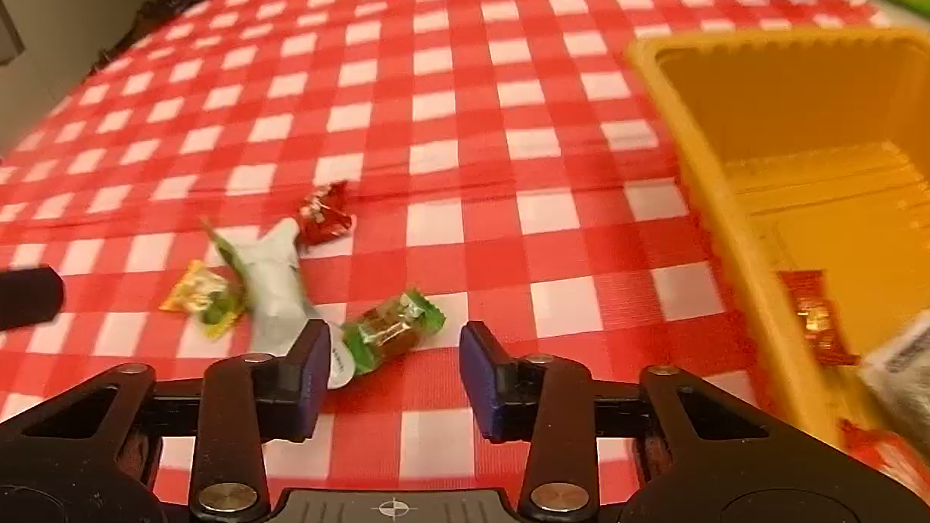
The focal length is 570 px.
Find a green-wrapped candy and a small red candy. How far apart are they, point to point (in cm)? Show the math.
Green-wrapped candy: pixel (395, 330), depth ~ 22.2 cm
Small red candy: pixel (327, 213), depth ~ 28.0 cm
Offset in the image plane ~ 5.6 cm
Depth offset = 28.0 - 22.2 = 5.8 cm
Distance = sqrt(offset in the image plane**2 + depth offset**2) = sqrt(5.6**2 + 5.8**2) = 8.1 cm
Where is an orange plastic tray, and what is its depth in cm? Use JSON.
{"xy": [720, 197], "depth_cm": 16.8}
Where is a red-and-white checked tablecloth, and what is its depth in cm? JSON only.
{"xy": [440, 99], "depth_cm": 35.7}
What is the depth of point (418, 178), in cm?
30.4
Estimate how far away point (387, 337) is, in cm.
22.1
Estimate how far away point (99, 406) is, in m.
0.078
